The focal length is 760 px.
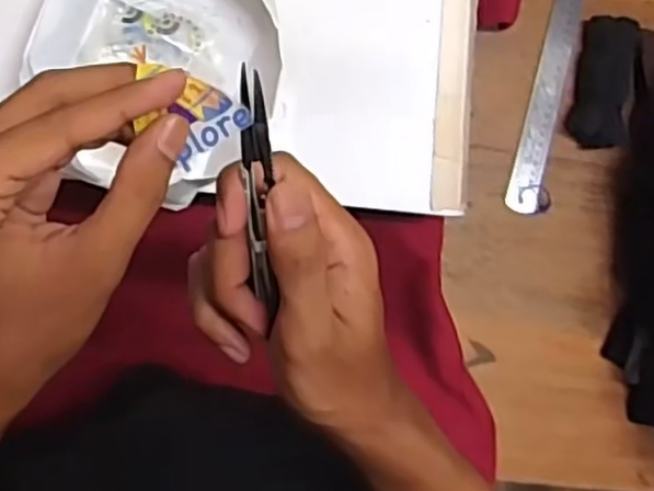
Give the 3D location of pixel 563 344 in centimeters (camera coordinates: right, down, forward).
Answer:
(21.7, 8.6, 80.3)

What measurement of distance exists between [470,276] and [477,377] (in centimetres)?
9.3

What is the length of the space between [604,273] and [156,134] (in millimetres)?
618

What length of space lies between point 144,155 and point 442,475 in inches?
7.78

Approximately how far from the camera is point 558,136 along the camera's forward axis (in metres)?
0.794

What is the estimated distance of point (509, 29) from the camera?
78.1cm

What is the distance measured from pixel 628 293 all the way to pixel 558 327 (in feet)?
0.229

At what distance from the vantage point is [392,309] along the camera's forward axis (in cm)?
70.2

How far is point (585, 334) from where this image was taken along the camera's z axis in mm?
804

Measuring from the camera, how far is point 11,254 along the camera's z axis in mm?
260

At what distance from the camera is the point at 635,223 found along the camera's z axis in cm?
77.9

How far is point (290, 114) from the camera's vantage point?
22.27 inches

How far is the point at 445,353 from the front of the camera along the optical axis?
742mm

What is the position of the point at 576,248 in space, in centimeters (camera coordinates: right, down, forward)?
(23.3, -0.4, 79.6)

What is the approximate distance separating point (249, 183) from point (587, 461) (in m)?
0.605

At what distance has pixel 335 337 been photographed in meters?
0.317

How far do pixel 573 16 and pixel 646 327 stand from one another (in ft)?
0.985

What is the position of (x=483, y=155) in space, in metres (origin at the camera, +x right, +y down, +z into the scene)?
(0.150, -0.094, 0.784)
